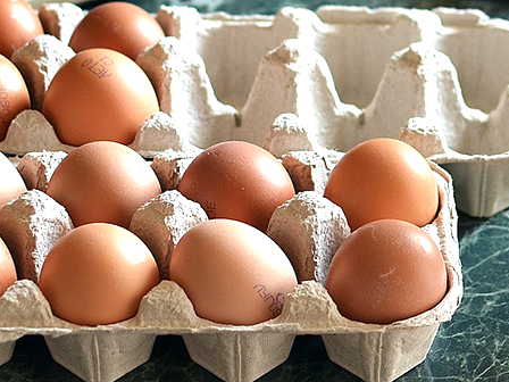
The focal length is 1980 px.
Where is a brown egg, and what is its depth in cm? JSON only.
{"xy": [232, 273], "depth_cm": 65.4}
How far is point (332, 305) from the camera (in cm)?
65.3
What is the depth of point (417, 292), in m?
0.65
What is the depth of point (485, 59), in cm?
78.7
